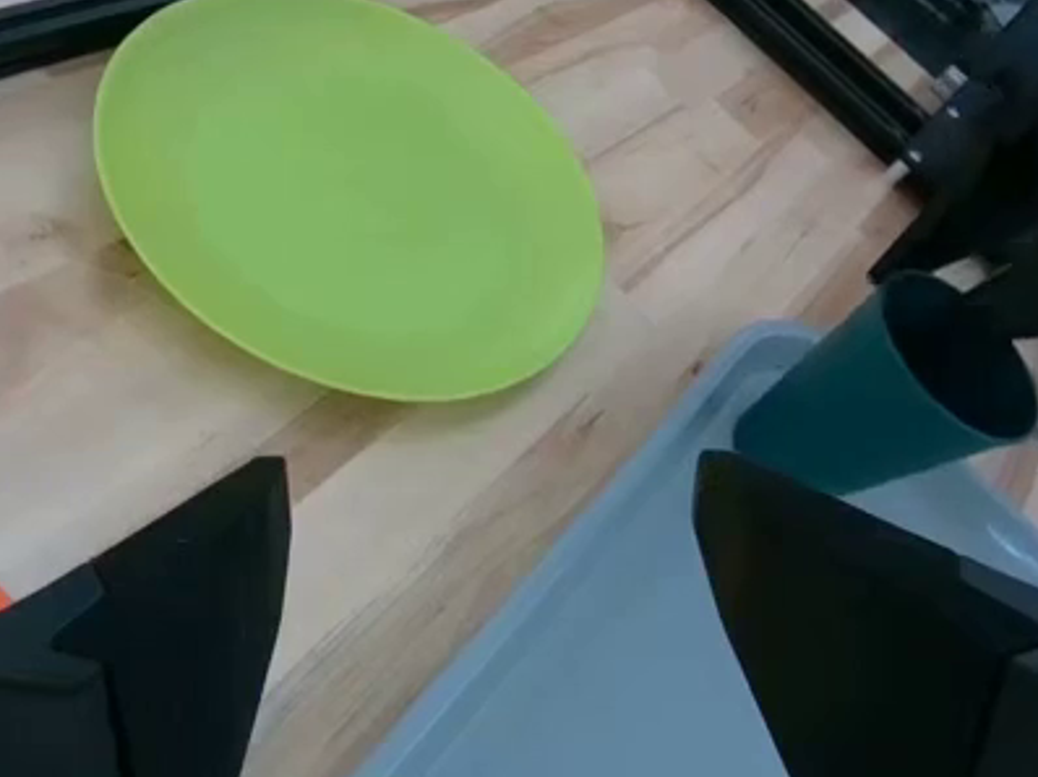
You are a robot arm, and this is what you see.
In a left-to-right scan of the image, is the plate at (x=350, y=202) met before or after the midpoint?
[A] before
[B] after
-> [A]
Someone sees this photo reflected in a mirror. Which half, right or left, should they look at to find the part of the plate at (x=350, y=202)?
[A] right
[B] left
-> [A]
